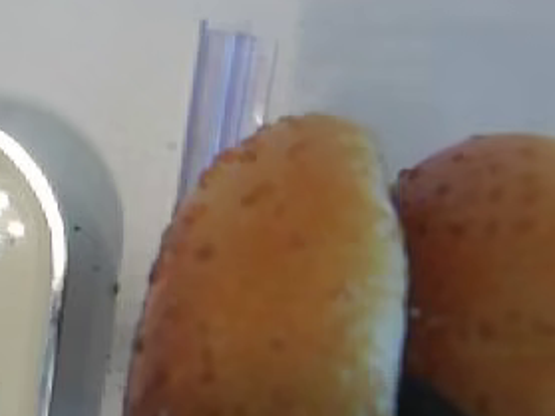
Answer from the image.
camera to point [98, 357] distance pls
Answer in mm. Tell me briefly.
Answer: From the lens, point [98, 357] is about 212mm away.
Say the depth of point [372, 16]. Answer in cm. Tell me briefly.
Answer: The depth of point [372, 16] is 20.8cm.
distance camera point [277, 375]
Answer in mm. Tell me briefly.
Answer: Seen from the camera, point [277, 375] lies at a depth of 107mm.
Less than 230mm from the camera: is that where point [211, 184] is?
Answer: Yes
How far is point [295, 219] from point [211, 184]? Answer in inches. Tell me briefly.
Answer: The 3D distance between point [295, 219] and point [211, 184] comes to 0.8in.
